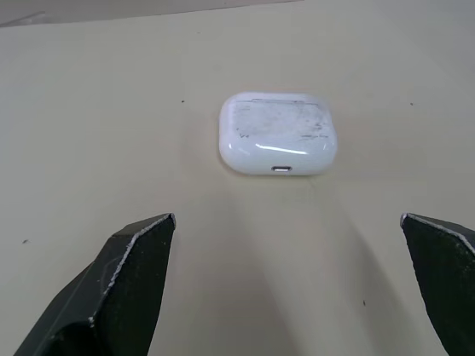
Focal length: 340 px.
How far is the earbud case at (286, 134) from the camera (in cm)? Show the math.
True span ~ 5.1 cm
Edge pixels: (218, 133), (336, 135)
Span in the image = sqrt((336 - 218)**2 + (135 - 133)**2) = 118 px
Depth = focal length * true span / span in the image = 340 * 5.1 / 118 = 14.7 cm
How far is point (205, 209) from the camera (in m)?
0.130
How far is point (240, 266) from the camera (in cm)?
11.7
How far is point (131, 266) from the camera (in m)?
0.070
